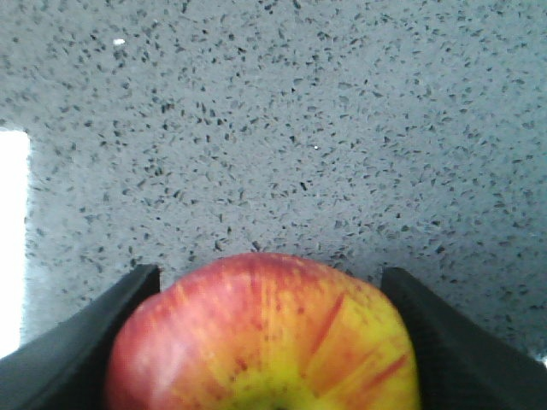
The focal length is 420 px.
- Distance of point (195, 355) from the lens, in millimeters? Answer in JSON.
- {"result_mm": 75}
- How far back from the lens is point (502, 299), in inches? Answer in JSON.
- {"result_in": 5.5}
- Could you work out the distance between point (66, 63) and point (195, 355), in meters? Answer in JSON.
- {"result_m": 0.119}
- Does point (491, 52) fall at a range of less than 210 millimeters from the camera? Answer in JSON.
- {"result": true}
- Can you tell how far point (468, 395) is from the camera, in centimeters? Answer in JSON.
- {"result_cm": 6.9}
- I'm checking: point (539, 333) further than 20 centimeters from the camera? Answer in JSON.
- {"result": false}
